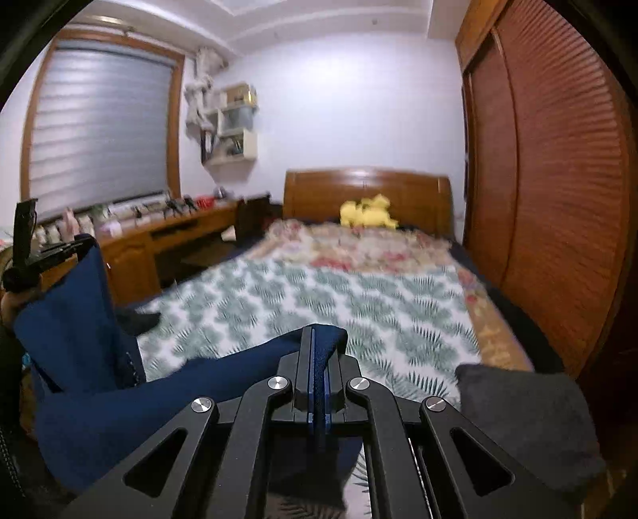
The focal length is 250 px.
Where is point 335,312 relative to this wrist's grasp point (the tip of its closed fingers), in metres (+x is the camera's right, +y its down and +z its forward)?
(0.045, 0.096, 0.647)

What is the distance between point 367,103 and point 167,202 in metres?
1.770

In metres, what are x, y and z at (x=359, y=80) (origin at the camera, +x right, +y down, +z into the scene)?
(0.331, -1.606, 1.632)

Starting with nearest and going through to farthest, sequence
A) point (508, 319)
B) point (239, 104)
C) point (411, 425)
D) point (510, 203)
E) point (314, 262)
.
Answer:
point (411, 425) → point (508, 319) → point (510, 203) → point (314, 262) → point (239, 104)

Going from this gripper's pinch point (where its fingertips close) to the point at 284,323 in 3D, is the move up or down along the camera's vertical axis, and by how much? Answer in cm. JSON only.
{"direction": "down", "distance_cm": 11.9}

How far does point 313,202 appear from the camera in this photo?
201.5 centimetres

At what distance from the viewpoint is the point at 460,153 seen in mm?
1616

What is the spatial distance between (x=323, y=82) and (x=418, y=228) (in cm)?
149.3

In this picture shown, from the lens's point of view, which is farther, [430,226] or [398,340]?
[430,226]

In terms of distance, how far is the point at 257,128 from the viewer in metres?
1.959

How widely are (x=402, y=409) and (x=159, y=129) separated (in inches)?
87.22

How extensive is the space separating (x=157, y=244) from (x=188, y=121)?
116.0 centimetres

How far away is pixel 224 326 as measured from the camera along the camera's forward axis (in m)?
0.675

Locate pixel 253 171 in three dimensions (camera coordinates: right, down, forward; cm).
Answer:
(-62.7, -92.2, 211.5)

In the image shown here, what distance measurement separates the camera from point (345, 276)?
1.066m

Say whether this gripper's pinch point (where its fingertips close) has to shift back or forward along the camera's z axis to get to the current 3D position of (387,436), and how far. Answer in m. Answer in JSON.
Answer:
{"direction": "back", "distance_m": 0.076}

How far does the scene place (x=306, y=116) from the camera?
6.054 feet

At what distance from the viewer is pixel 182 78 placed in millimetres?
1377

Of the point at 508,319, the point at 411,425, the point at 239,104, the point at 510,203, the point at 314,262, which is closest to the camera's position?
the point at 411,425

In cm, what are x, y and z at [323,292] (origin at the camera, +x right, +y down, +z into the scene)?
(1.0, 8.2, 92.1)

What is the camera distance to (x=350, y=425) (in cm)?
6.5

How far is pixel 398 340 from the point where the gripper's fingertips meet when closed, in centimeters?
55.4

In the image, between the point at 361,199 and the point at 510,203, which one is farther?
the point at 361,199

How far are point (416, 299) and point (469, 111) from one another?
1.384m

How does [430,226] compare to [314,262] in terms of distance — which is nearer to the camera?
[314,262]

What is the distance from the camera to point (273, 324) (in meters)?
0.702

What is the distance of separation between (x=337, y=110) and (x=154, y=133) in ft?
4.984
